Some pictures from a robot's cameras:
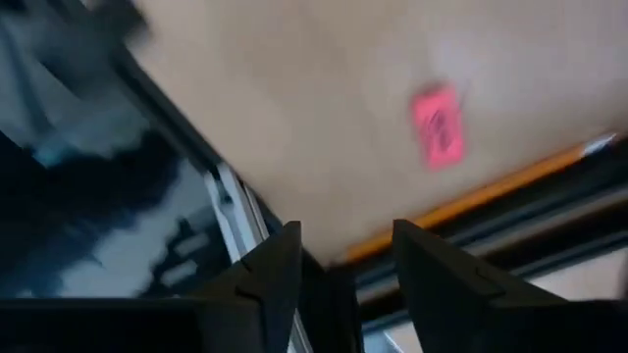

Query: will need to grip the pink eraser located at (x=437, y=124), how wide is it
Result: I'd say 26 mm.
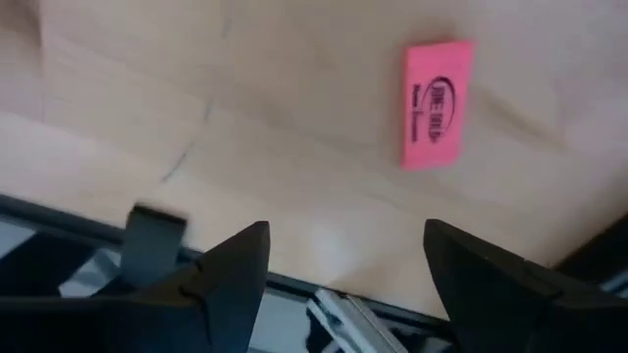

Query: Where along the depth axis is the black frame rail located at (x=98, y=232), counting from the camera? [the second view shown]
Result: That's 158 mm.
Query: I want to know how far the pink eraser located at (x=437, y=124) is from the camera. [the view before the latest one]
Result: Close to 181 mm.
